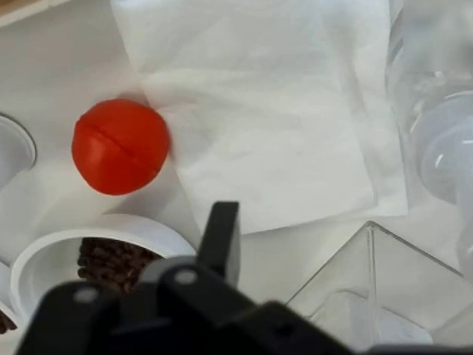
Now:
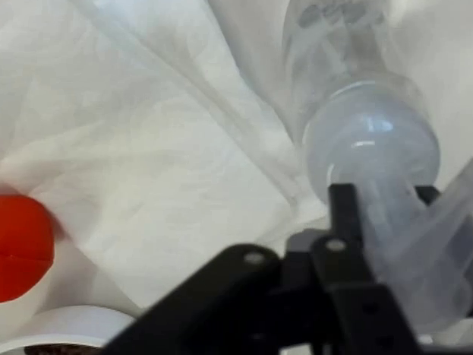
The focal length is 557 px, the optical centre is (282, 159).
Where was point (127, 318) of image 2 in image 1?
[187, 244]
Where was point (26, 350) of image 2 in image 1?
[84, 240]
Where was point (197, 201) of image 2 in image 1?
[299, 166]
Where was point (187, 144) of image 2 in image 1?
[314, 117]
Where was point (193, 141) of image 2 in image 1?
[321, 116]
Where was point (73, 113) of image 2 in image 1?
[236, 58]
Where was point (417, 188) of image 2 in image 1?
moved
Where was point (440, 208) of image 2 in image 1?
moved
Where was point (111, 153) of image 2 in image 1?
[247, 101]
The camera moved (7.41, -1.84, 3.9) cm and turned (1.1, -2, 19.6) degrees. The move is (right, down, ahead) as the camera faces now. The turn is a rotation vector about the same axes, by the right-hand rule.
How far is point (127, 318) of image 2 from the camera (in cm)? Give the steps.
In image 1: (187, 244)
Lens distortion: small
Corrected for the turn = (187, 244) rotated by (-1.1, 2, -19.6) degrees = (242, 278)
Parallax in x = 242 - 127 = 115 px
Pixels from centre = 242 - 282 = -40 px
Depth = (focal length * move right - pixels from centre * move ahead) / parallax = (557 * 7.41 - (-40) * 3.9) / 115 = (4127.37 - (-156)) / 115 = 4283.37 / 115 = 37.2 cm
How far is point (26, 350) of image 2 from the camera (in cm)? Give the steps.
In image 1: (84, 240)
Lens distortion: small
Corrected for the turn = (84, 240) rotated by (-1.1, 2, -19.6) degrees = (145, 308)
Parallax in x = 145 - 26 = 119 px
Pixels from centre = 145 - 282 = -137 px
Depth = (focal length * move right - pixels from centre * move ahead) / parallax = (557 * 7.41 - (-137) * 3.9) / 119 = (4127.37 - (-534.3)) / 119 = 4661.67 / 119 = 39.2 cm
